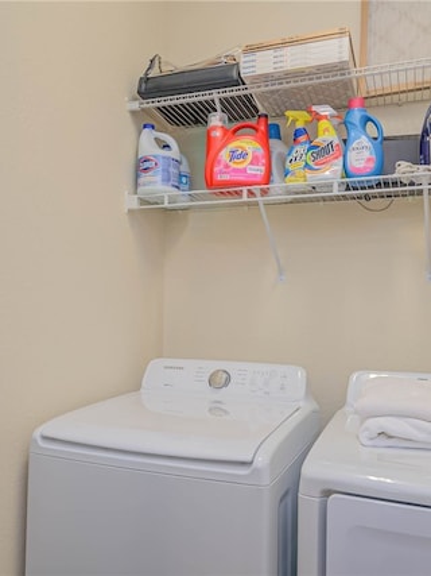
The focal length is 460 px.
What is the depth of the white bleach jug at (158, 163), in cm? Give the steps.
Endpoints: (152, 123), (148, 202)
True span ≈ 31.0 cm
Span in pixels = √((152 − 148)² + (202 − 123)²) = 79 px
Distance = focal length × true span ÷ span in pixels = 460 × 31.0 ÷ 79 = 180.5 cm
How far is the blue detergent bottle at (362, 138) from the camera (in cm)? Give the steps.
Endpoints: (361, 96), (362, 187)
True span ≈ 30.8 cm
Span in pixels = √((362 − 361)² + (187 − 96)²) = 91 px
Distance = focal length × true span ÷ span in pixels = 460 × 30.8 ÷ 91 = 155.7 cm
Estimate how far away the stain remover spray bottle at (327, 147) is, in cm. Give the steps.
Endpoints: (325, 105), (325, 181)
True span ≈ 26.7 cm
Span in pixels = 181 − 105 = 76 px
Distance = focal length × true span ÷ span in pixels = 460 × 26.7 ÷ 76 = 161.6 cm
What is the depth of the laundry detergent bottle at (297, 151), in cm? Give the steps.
Endpoints: (298, 110), (297, 183)
True span ≈ 26.7 cm
Span in pixels = √((298 − 297)² + (183 − 110)²) = 73 px
Distance = focal length × true span ÷ span in pixels = 460 × 26.7 ÷ 73 = 168.2 cm
